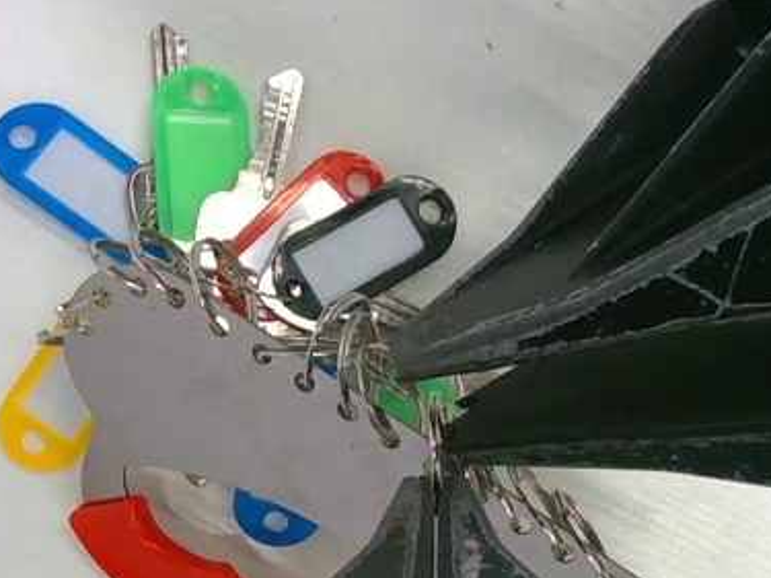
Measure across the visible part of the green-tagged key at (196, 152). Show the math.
Physical span: about 2.2 cm
Edge pixels: (154, 155), (249, 150)
Apparent span = sqrt((249 - 154)^2 + (155 - 150)^2) = 95 px
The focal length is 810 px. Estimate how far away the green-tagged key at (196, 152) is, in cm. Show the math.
Distance = focal length * physical span / apparent span = 810 * 2.2 / 95 = 18.8 cm
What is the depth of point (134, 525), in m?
0.182
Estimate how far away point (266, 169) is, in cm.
19.3
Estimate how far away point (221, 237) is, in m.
0.192
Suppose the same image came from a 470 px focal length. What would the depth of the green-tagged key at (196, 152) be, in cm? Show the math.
Distance = focal length * physical span / apparent span = 470 * 2.2 / 95 = 10.9 cm
